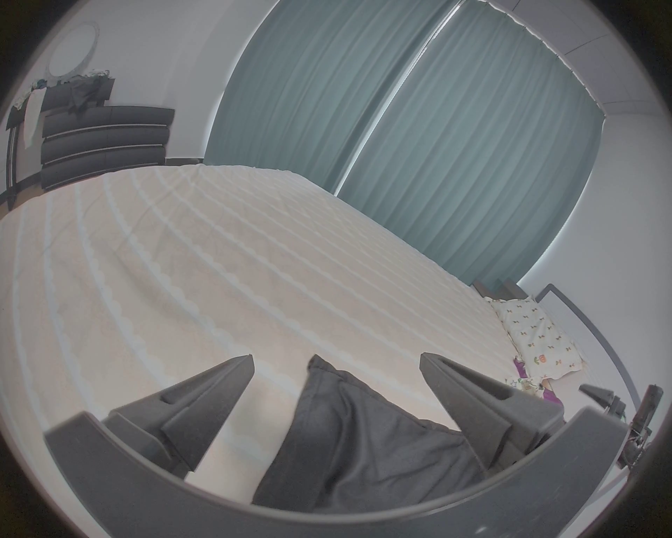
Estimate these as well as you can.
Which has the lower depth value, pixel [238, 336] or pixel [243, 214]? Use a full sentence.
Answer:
Between pixel [238, 336] and pixel [243, 214], the lens is nearest to pixel [238, 336].
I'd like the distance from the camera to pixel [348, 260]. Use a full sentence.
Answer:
In camera coordinates, pixel [348, 260] has a depth of 0.481 m.
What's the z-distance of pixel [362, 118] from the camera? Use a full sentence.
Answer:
Relative to the camera, pixel [362, 118] sits at a depth of 1.089 m.
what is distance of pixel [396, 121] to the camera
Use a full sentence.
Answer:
Pixel [396, 121] sits 1.043 m from the camera.
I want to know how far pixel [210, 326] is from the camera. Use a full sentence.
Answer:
The distance from the camera to pixel [210, 326] is 0.180 m.
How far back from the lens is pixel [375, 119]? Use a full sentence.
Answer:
Looking through the camera, pixel [375, 119] is about 1.064 m away.
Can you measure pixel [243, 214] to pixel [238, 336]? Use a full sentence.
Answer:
The straight-line distance between pixel [243, 214] and pixel [238, 336] is 0.317 m.
